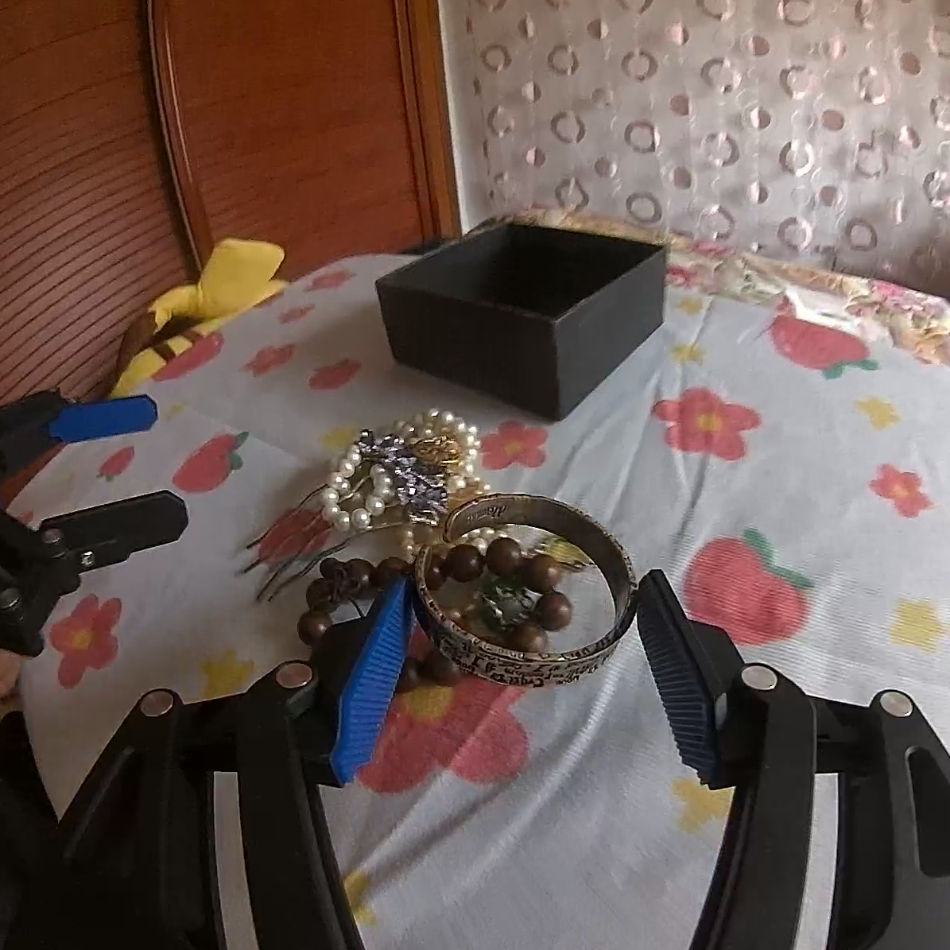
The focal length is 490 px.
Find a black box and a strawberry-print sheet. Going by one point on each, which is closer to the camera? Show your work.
Black box: pixel (526, 316), depth ≈ 20.8 cm
Strawberry-print sheet: pixel (844, 502), depth ≈ 18.7 cm
Comparison: 18.7 < 20.8
Closer to the camera: strawberry-print sheet
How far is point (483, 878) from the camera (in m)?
0.097
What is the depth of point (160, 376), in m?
0.335
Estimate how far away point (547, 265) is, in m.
0.325
